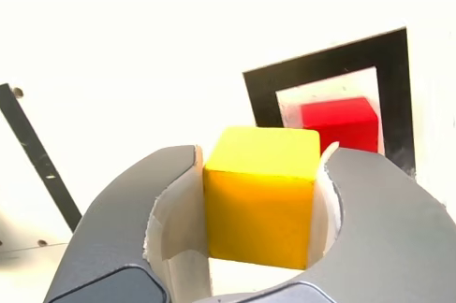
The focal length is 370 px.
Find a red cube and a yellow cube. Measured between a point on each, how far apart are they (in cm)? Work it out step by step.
Red cube: pixel (347, 122), depth ≈ 20.4 cm
Yellow cube: pixel (266, 216), depth ≈ 11.1 cm
Gap in the image plane ≈ 7.6 cm
Depth gap = 20.4 − 11.1 = 9.3 cm
Straight-line distance = √(gap in the image plane² + depth gap²) = √(7.6² + 9.3²) = 12.0 cm
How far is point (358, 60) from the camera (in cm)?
22.2
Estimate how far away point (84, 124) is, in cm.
27.9
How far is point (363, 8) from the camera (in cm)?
20.8
